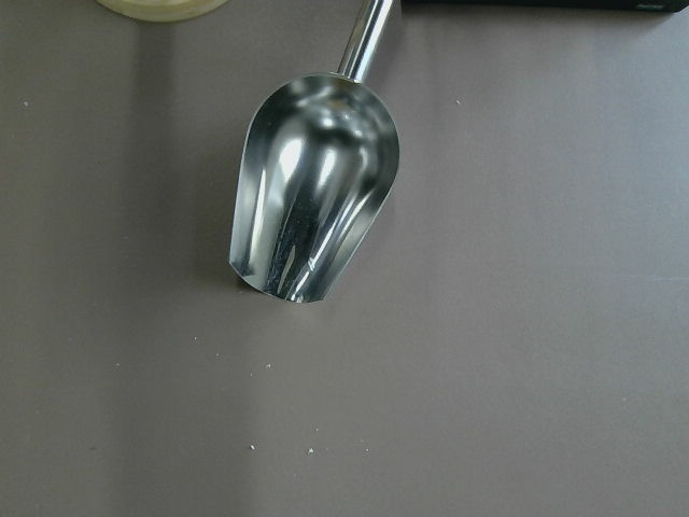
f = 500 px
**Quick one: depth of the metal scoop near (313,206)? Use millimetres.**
325

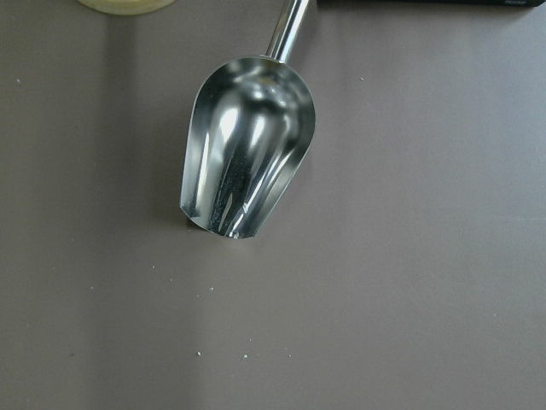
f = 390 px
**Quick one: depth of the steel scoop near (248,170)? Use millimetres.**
324

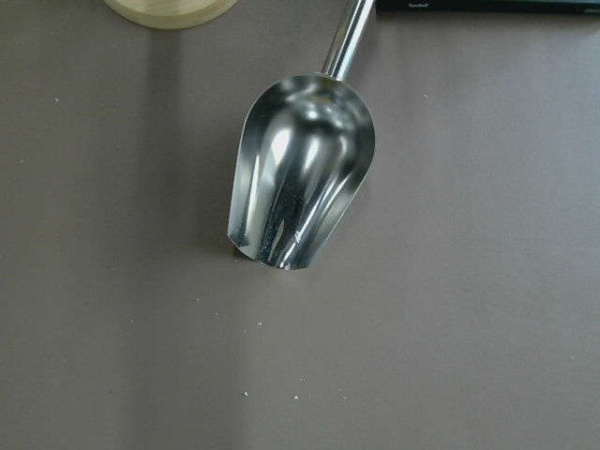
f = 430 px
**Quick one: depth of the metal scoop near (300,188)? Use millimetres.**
328

